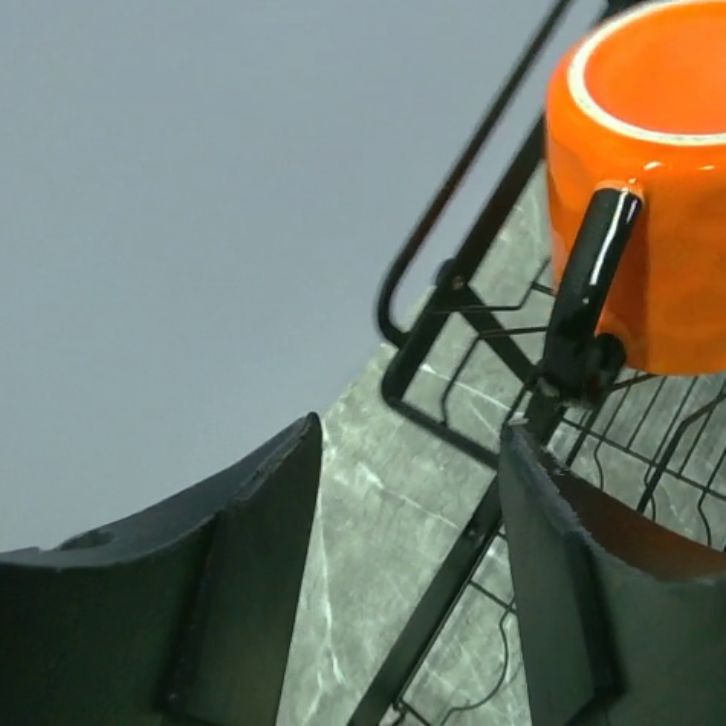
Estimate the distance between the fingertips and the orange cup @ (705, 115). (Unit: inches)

The fingertips are 4.3 inches from the orange cup @ (705, 115).

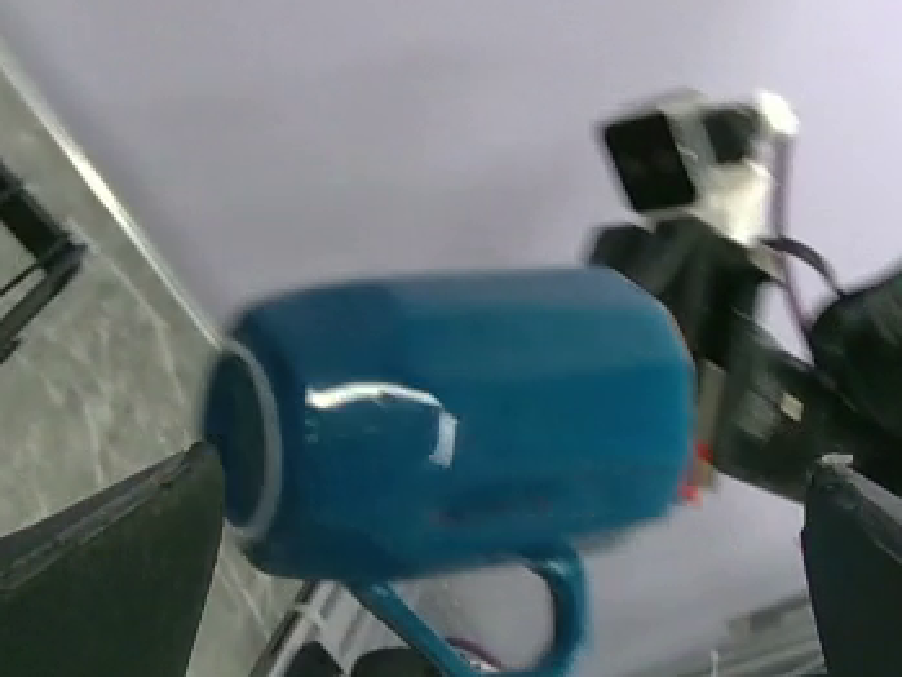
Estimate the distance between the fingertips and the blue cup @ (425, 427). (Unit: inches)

The fingertips are 2.6 inches from the blue cup @ (425, 427).

